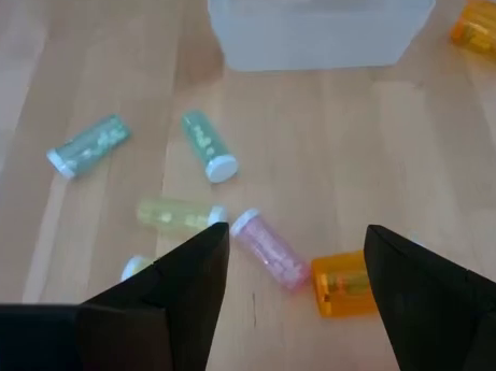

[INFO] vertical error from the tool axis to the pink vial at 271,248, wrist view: 7.0 cm down
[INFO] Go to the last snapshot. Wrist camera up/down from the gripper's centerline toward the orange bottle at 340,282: down
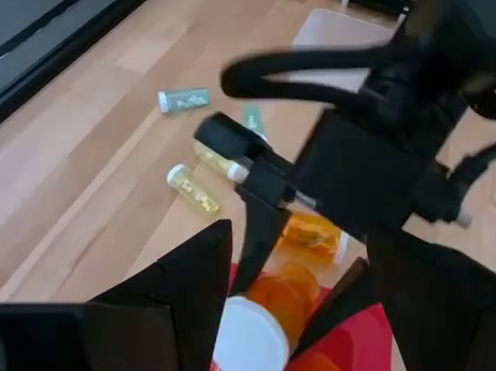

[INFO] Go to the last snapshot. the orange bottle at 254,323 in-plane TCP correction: 1.6 cm to the left, 7.0 cm down
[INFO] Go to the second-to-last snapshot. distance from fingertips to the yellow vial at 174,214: 16.4 cm
